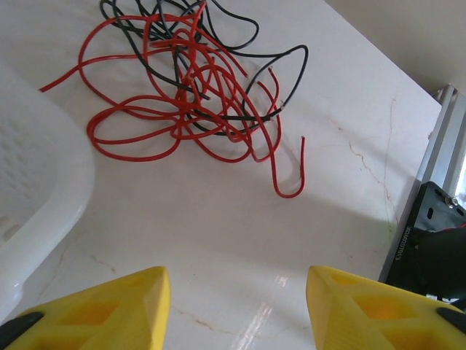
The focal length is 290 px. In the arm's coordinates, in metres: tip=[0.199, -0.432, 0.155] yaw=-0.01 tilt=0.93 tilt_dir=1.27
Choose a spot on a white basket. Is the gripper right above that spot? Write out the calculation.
White basket: at (46, 156)
Spot straight below the gripper: (173, 295)
Error right in the picture ≈ -0.076 m
Error up in the picture ≈ 0.053 m
Picture right, in the arm's axes = (cos(yaw), sin(yaw)) = (cos(-0.01), sin(-0.01)) = (1.000, -0.010)
Picture up, in the arm's axes = (-sin(yaw), cos(yaw)) = (0.010, 1.000)
Move = error right * picture right + error up * picture up = -0.076 * (1.000, -0.010) + 0.053 * (0.010, 1.000) = (-0.075, 0.054) m
Goal = tip + move = (0.199, -0.432) + (-0.075, 0.054) = (0.124, -0.378) m
Length of the move = sqrt((-0.075)^2 + 0.054^2) = 0.092 m
Lined up (within 0.02 m)? 0.092 >= 0.02, so no
